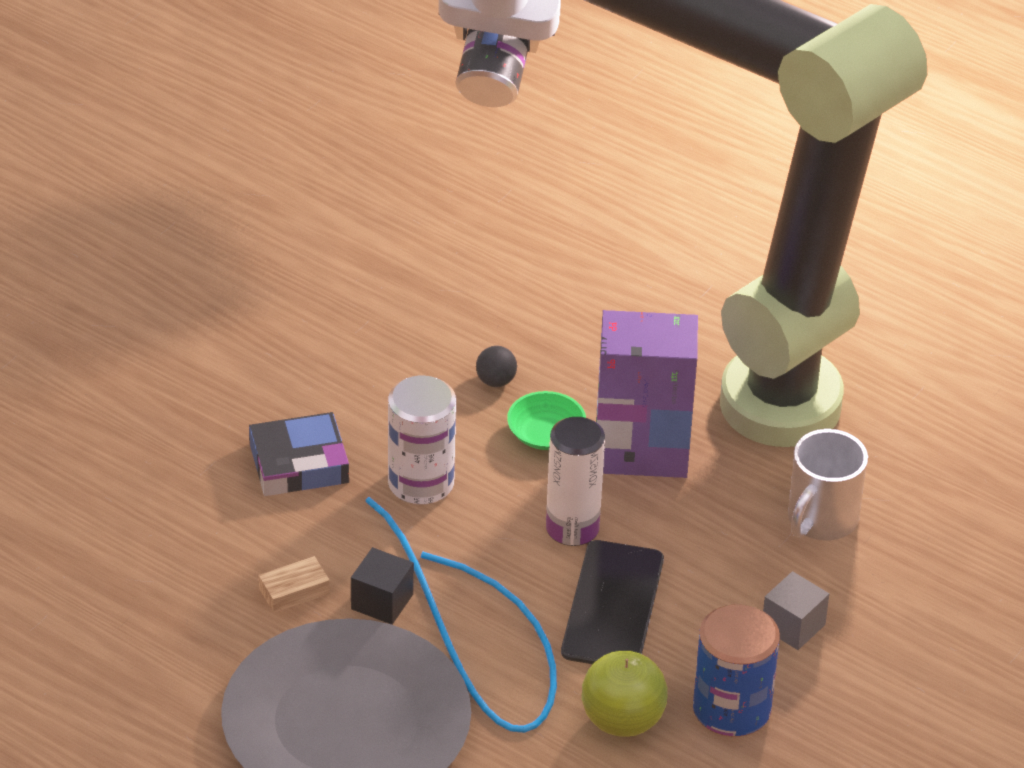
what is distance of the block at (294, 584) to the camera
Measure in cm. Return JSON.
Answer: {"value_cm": 350}
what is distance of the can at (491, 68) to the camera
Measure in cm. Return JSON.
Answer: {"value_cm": 374}
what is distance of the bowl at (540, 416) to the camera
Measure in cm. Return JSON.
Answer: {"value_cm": 369}
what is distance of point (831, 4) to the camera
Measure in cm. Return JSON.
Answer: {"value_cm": 421}
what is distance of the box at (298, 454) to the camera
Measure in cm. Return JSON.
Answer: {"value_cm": 361}
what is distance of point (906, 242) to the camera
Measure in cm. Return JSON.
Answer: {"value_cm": 391}
